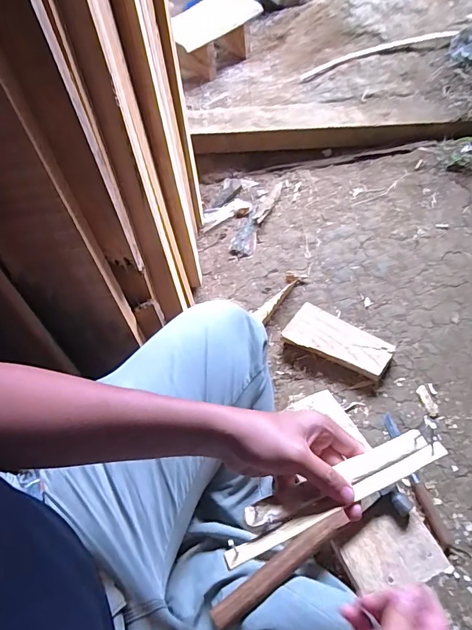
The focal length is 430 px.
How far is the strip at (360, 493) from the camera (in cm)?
37.2
